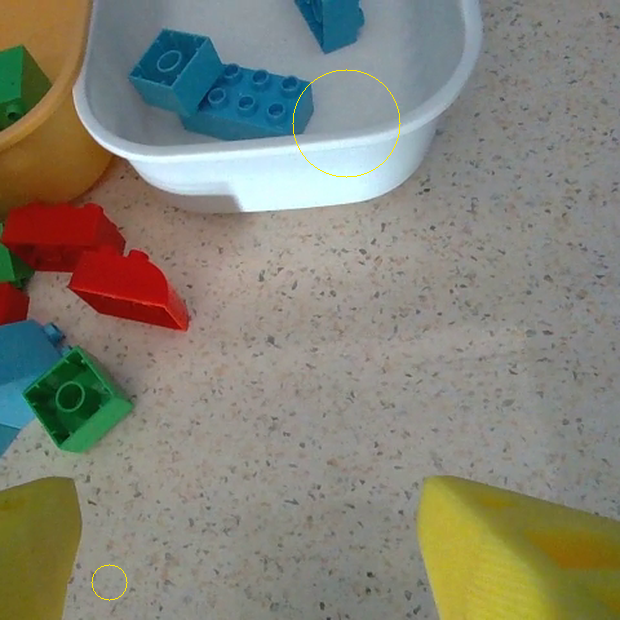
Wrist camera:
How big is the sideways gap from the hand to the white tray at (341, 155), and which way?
right 3.6 centimetres

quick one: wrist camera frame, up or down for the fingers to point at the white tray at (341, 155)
up

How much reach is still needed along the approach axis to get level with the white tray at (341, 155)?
~12.9 centimetres

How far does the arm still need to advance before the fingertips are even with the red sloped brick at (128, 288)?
~12.7 centimetres

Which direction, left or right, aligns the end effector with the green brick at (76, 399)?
left

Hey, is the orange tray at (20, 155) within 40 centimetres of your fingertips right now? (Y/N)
Y

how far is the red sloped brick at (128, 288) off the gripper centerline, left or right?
left 4.9 centimetres

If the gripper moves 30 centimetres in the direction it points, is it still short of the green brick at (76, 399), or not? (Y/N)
N

